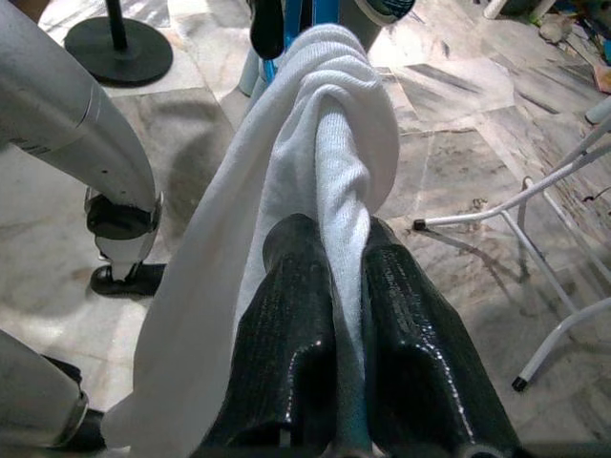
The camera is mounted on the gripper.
the surface at (485, 136) depth (from camera) - 1441mm
d(the white garment @ (325, 143), the surface at (273, 203)) - 21mm
depth of the white garment @ (325, 143) - 87mm
the surface at (205, 131) z distance from camera - 1097mm
farther target (the surface at (96, 366), the surface at (518, 309)) - the surface at (518, 309)
the surface at (457, 222) minus the surface at (273, 203) depth - 983mm
depth to the surface at (553, 356) - 1018mm
